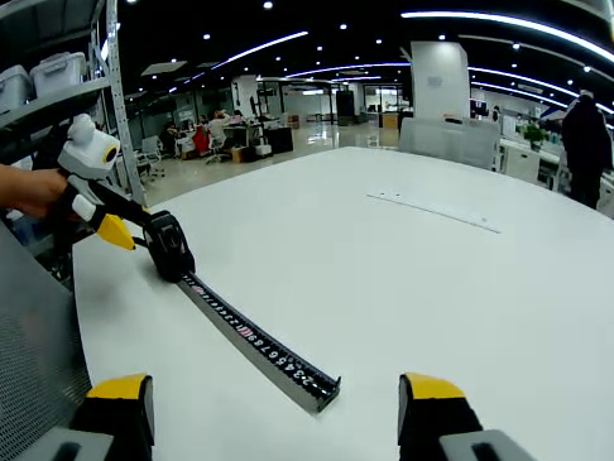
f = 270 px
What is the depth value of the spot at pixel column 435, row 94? 463.5 centimeters
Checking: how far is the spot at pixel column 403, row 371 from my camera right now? 18.7 centimeters
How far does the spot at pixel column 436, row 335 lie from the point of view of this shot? 21.7 centimeters
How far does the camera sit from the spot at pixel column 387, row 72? 533.8 centimeters
